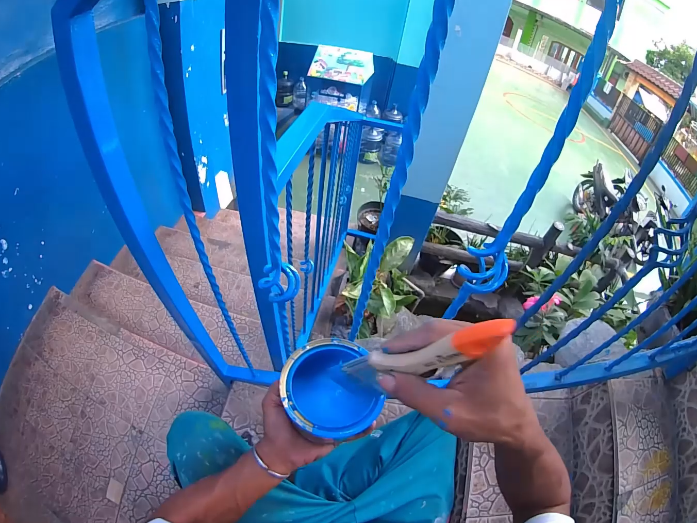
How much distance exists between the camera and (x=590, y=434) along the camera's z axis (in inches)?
20.59

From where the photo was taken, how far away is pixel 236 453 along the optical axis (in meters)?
0.40

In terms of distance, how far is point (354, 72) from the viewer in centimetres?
316.9

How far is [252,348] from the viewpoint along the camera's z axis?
4.382 ft

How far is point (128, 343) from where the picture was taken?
3.524ft

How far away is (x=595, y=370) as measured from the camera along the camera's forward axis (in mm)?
508

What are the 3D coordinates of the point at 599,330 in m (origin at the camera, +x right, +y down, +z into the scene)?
(0.748, 0.226, 0.715)

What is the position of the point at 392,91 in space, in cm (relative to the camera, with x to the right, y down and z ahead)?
(65.3, -253.6, 422.1)

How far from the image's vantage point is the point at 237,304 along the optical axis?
1.61m

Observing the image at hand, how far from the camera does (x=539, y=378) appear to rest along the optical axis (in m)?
0.55

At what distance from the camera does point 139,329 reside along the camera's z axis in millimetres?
1301

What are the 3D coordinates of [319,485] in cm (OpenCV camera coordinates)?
(-6.6, 49.1, 56.5)
